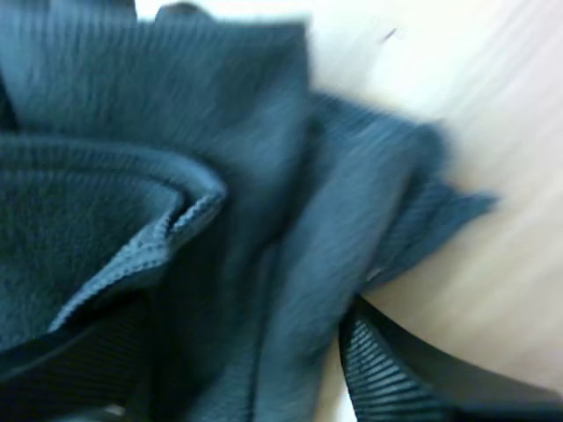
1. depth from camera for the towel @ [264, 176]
About 0.105 m
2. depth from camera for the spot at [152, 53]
About 0.084 m
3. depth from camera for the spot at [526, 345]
About 0.090 m
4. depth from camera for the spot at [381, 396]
About 0.075 m
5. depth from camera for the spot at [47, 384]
About 0.064 m
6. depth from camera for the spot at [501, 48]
About 0.097 m
